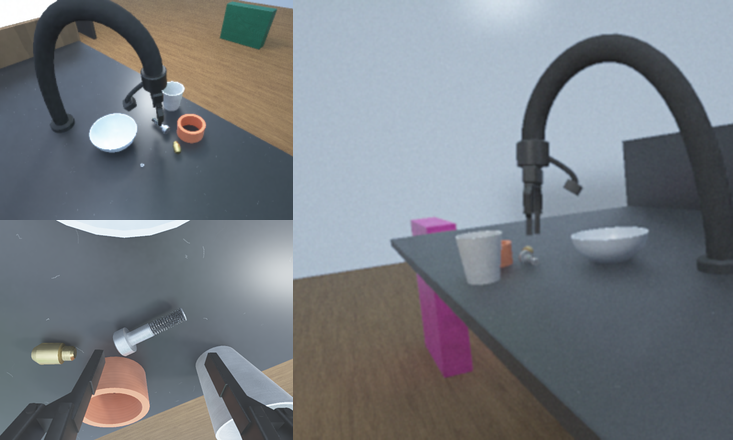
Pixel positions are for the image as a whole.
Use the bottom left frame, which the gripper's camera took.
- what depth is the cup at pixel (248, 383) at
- Around 15.2 centimeters.
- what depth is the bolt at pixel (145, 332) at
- Around 15.8 centimeters.
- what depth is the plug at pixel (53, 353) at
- Around 16.1 centimeters.
